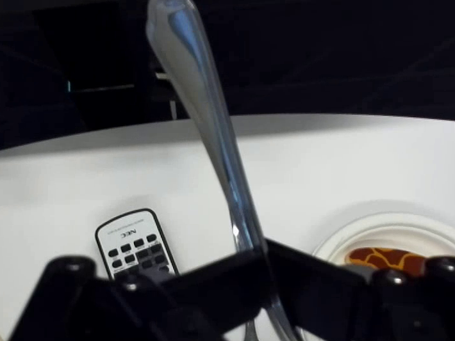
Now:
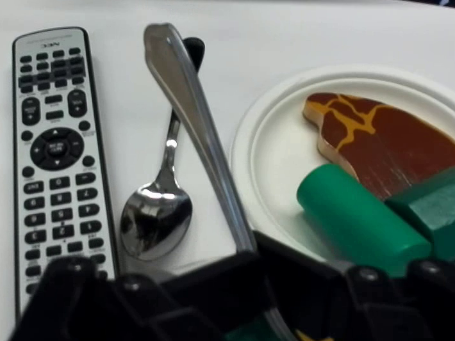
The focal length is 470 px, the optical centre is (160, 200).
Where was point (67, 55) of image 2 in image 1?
[147, 243]
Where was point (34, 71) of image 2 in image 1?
[124, 265]
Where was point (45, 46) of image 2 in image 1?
[125, 235]
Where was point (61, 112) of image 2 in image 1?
hidden
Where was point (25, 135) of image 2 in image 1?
hidden
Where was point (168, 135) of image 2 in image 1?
hidden
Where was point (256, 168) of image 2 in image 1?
hidden
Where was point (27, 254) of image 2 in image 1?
out of view
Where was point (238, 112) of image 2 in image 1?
hidden
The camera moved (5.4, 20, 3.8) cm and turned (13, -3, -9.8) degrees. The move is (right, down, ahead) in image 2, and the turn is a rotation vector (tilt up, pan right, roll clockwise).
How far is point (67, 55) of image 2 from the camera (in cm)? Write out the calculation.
Same point in image 1: (147, 243)
Lens distortion: small
Without the rotation = (147, 243) rotated by (-13, 3, 9.8) degrees = (155, 353)
Parallax in y = 353 − 55 = 298 px
Pixels from centre = 353 − 200 = 153 px
Depth = (focal length × move down − pixels from centre × move ahead) / parallax = (470 × 20 − 153 × 3.8) / 298 = (9400 − 581.4) / 298 = 8818.6 / 298 = 29.6 cm
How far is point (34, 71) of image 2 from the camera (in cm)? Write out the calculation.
Same point in image 1: (124, 265)
Lens distortion: small
Without the rotation = (124, 265) rotated by (-13, 3, 9.8) degrees = (127, 373)
Parallax in y = 373 − 71 = 302 px
Pixels from centre = 373 − 200 = 173 px
Depth = (focal length × move down − pixels from centre × move ahead) / parallax = (470 × 20 − 173 × 3.8) / 302 = (9400 − 657.4) / 302 = 8742.6 / 302 = 28.9 cm
